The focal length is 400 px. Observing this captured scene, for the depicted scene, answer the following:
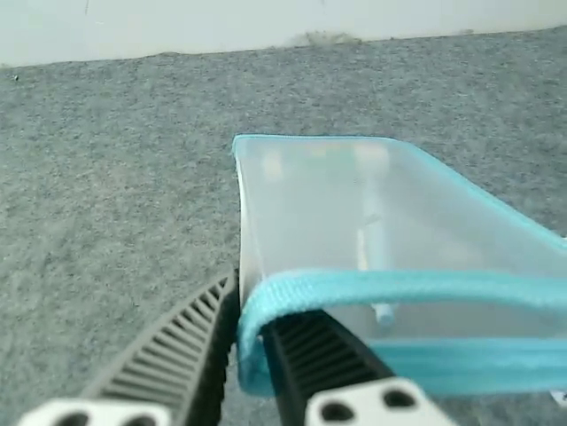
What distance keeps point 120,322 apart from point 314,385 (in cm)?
15.6

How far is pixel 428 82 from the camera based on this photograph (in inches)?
12.31

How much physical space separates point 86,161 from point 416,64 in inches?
10.46

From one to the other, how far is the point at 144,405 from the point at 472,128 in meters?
0.28

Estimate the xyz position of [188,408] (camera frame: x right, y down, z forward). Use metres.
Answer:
(-0.017, 0.035, 0.073)

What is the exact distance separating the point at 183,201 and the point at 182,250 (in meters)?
0.04

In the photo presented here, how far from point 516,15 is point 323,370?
41.4cm

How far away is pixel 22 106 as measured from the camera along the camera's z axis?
32.0cm

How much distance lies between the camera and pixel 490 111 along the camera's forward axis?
28.8cm

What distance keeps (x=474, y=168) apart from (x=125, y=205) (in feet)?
0.73

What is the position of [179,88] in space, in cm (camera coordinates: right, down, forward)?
(-8.3, -10.2, 32.1)

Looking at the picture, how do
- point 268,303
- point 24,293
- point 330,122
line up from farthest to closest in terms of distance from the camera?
point 330,122 → point 24,293 → point 268,303

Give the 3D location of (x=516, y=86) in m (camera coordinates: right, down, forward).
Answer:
(0.177, -0.098, 0.303)

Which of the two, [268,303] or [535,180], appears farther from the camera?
[535,180]

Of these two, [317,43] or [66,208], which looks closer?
[66,208]

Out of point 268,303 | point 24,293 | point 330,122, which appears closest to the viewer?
point 268,303

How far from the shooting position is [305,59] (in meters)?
0.34

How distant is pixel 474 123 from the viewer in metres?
0.28

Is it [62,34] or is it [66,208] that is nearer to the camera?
[66,208]

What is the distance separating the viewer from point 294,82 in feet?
1.05

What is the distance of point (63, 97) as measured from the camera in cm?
32.4

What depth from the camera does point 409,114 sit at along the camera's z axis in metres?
0.29

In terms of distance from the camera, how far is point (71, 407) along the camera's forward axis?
0.07 m
